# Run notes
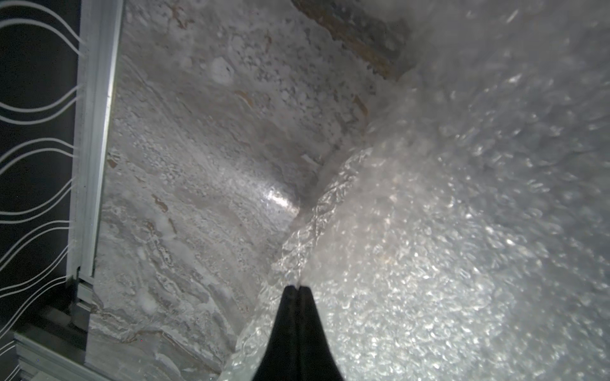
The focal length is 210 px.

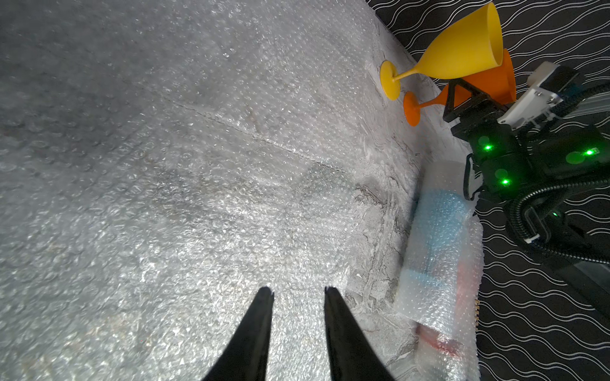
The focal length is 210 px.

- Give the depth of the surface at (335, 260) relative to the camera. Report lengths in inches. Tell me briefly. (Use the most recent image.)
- 12.6 inches.
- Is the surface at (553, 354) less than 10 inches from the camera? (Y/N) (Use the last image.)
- N
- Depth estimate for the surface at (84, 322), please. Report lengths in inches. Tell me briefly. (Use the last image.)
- Roughly 6.4 inches.
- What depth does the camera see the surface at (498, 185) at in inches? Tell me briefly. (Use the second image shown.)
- Close to 13.8 inches.
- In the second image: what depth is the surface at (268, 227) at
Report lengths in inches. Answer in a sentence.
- Its depth is about 10.1 inches.
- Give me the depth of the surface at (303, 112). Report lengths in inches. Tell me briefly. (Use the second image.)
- Roughly 11.6 inches.
